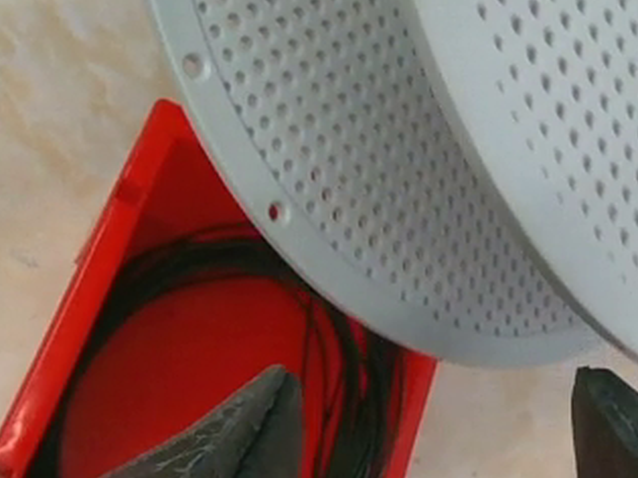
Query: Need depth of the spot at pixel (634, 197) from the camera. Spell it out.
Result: One hundred thirty millimetres.
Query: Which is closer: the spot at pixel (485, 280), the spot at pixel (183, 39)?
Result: The spot at pixel (183, 39).
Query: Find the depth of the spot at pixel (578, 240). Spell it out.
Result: One hundred twenty-two millimetres.
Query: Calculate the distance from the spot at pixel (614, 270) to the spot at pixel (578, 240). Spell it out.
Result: Ten millimetres.
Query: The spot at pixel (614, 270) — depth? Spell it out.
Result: One hundred twenty-seven millimetres.
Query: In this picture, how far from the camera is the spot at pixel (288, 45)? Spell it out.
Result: One hundred seventy millimetres.
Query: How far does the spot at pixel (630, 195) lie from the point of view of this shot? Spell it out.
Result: One hundred twenty-nine millimetres.
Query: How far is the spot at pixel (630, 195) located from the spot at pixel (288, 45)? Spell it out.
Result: Seventy-three millimetres.
